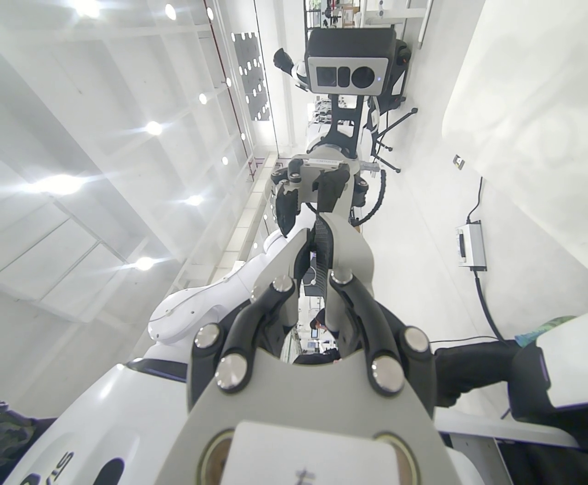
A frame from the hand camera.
(1) dist point (146, 112) to point (501, 324) (cm)?
Solution: ~554 centimetres
(2) the camera and point (79, 194) more than 600 centimetres apart?
Solution: no
(3) From where this photo was taken, how far away is point (501, 324) (cm)?
Solution: 101 centimetres or so.
(4) Depth reading at point (71, 328) (cm)?
Solution: It's roughly 301 centimetres from the lens.
(5) how far away is point (146, 112) from the camera in this shot
(in cm)
Solution: I'd say 380 centimetres.
